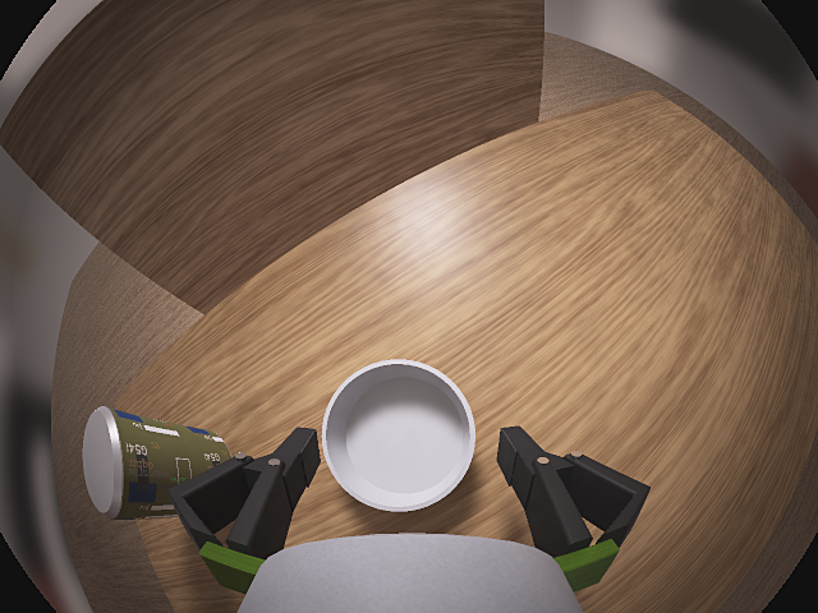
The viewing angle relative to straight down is 28°.
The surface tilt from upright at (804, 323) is 90°.
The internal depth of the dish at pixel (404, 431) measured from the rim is 22 millimetres.
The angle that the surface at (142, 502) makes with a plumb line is 0°.
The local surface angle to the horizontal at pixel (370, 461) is 0°.
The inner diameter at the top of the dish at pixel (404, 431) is 83 millimetres.
